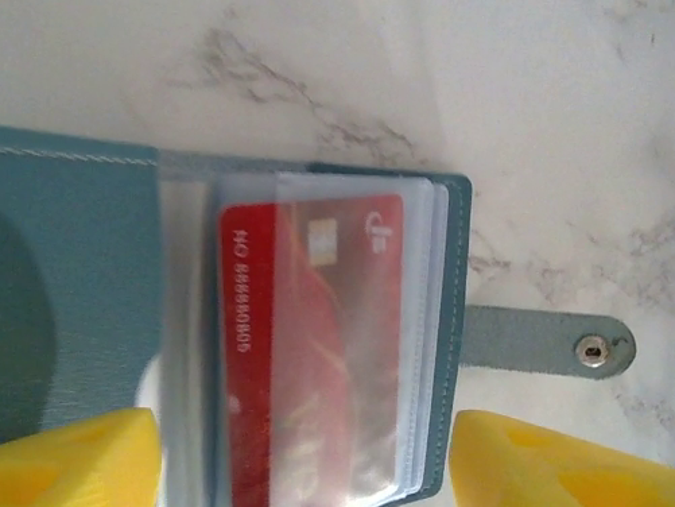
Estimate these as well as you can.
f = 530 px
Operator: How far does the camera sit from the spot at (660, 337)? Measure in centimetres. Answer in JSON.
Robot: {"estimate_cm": 26}
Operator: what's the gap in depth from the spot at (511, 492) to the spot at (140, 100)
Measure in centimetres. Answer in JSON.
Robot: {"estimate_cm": 4}
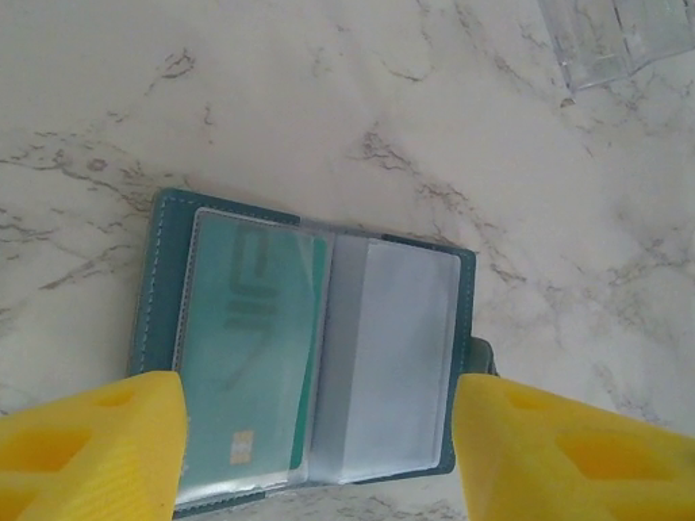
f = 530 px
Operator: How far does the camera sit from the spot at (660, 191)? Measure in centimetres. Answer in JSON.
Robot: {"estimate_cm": 37}
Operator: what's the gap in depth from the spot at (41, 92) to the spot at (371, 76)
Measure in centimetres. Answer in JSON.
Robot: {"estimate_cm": 7}
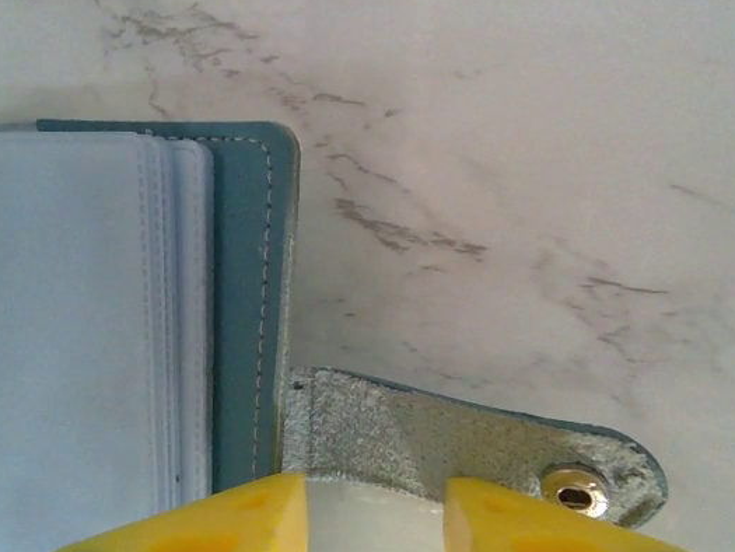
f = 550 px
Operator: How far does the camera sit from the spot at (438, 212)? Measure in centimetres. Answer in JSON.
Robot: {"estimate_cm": 10}
